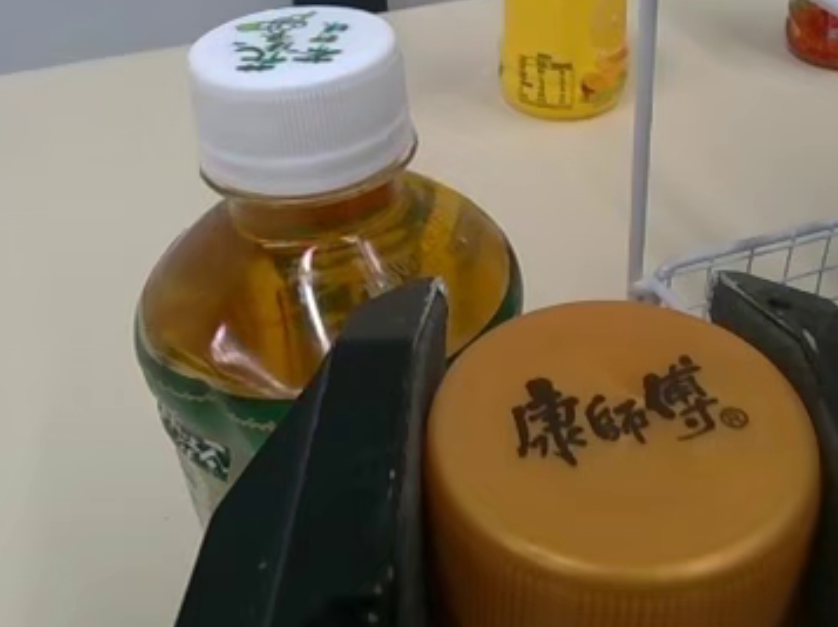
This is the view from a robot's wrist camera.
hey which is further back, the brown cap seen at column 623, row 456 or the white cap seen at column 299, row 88 the white cap
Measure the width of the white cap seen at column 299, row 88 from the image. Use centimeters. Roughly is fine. about 3 cm
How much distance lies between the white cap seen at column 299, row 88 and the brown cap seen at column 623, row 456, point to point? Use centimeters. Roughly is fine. about 7 cm
